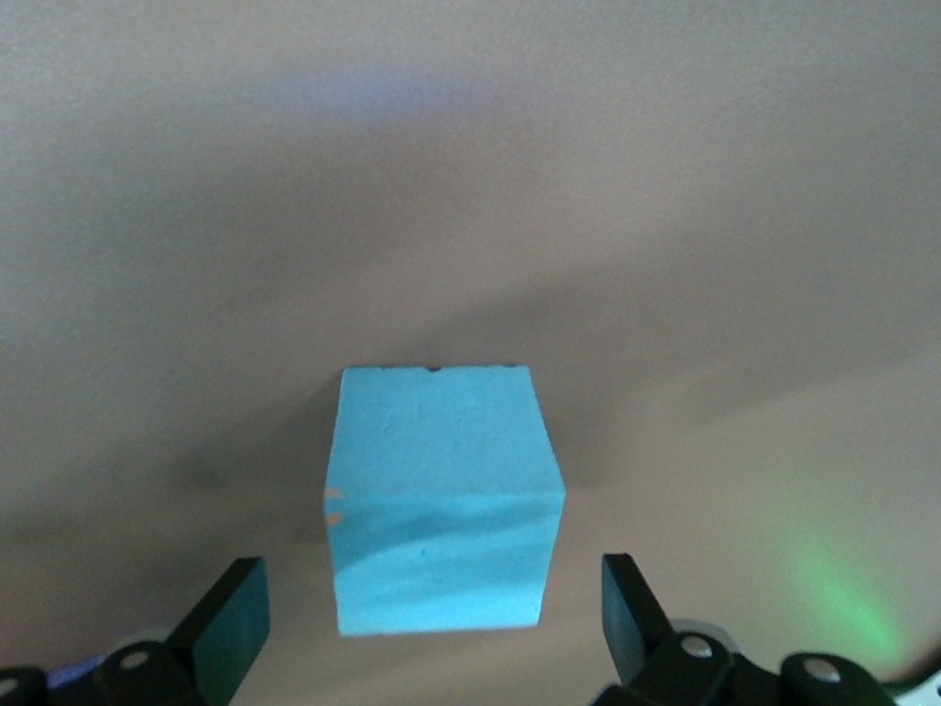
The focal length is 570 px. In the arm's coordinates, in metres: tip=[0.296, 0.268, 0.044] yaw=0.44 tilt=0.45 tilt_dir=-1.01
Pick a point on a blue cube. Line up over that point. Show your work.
Blue cube: at (441, 491)
Going straight down, the gripper lands at: (436, 562)
Gap right in the image ≈ 0.002 m
Gap up in the image ≈ 0.031 m
Image right, in the arm's axes = (cos(yaw), sin(yaw)) = (cos(0.44), sin(0.44)) = (0.905, 0.426)
Image up, in the arm's axes = (-sin(yaw), cos(yaw)) = (-0.426, 0.905)
Move = gap right × image right + gap up × image up = 0.002 × (0.905, 0.426) + 0.031 × (-0.426, 0.905) = (-0.011, 0.029) m
New position = tip + move = (0.296, 0.268) + (-0.011, 0.029) = (0.285, 0.297) m
Length of the move = √((-0.011)² + 0.029²) = 0.031 m
Lined up before moving (within 0.02 m)? 0.031 ≥ 0.02, so no
